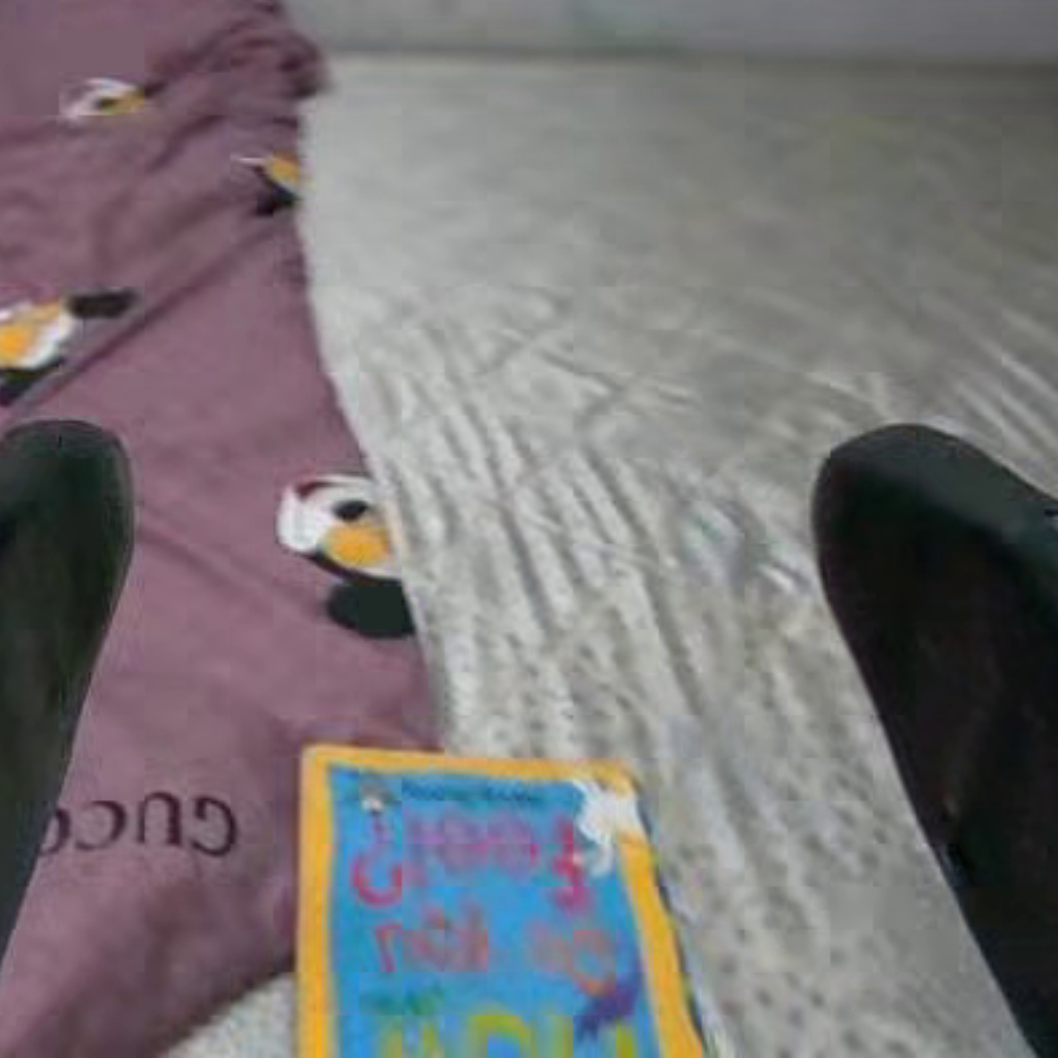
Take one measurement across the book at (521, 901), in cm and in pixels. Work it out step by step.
Actual size ≈ 16.1 cm
Edge pixels: (298, 901), (665, 901)
Apparent size = 665 - 298 = 367 px
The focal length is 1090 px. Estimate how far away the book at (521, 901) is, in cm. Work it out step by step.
Depth = focal length × actual size / apparent size = 1090 × 16.1 / 367 = 47.8 cm
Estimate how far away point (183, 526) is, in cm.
62.4
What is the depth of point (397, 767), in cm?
49.7
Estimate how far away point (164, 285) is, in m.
0.834
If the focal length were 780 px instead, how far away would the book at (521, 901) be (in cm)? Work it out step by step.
Depth = focal length × actual size / apparent size = 780 × 16.1 / 367 = 34.2 cm
